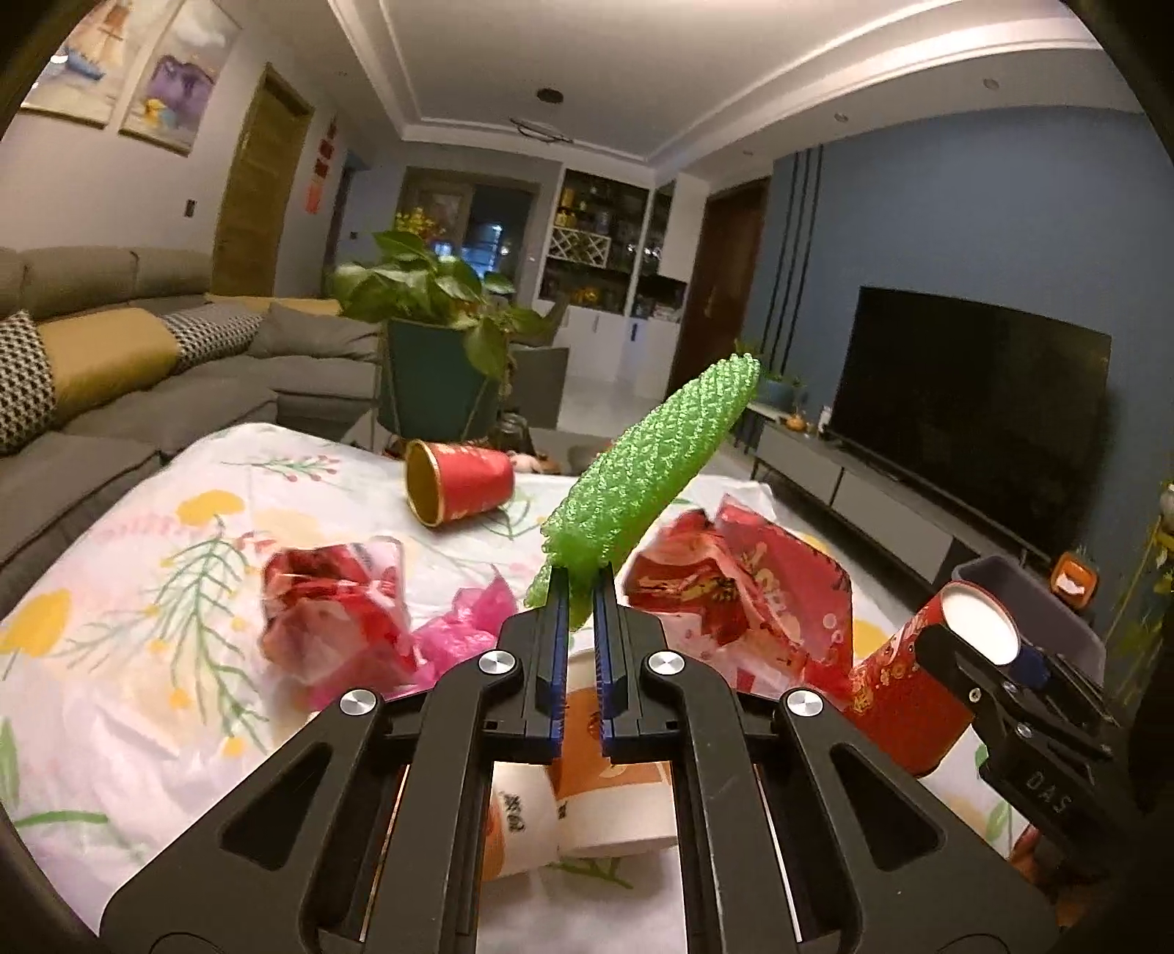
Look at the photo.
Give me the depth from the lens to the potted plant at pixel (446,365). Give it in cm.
52.1
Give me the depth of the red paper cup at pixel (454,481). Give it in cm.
34.9
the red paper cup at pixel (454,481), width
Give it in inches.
2.5
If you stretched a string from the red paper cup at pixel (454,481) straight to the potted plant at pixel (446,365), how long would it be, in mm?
229
